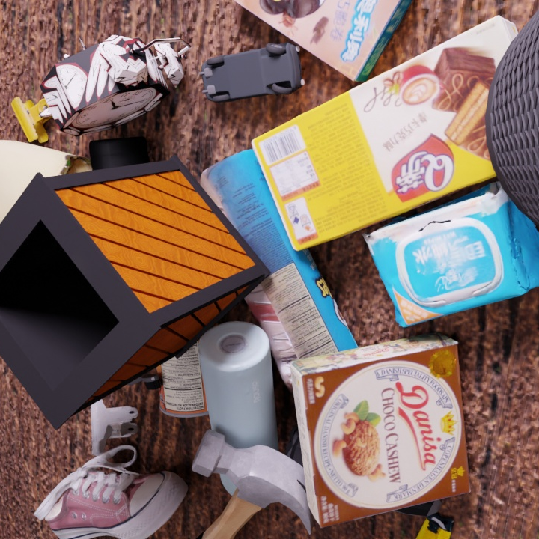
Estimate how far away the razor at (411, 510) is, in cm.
67.2
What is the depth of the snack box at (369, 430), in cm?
60.8
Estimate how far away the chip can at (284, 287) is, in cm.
65.2
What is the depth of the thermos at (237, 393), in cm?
67.5
